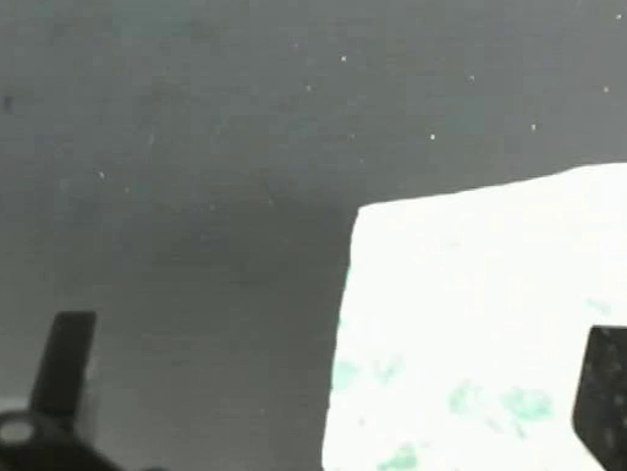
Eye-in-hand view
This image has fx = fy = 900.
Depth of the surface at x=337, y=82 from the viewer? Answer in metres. around 0.403 m
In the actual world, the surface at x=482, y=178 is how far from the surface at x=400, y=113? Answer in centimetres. around 5.1 cm
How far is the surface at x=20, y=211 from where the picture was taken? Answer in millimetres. around 400 mm
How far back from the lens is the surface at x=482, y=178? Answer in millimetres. around 431 mm
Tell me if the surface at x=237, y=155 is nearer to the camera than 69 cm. yep
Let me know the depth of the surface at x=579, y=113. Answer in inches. around 16.8 in
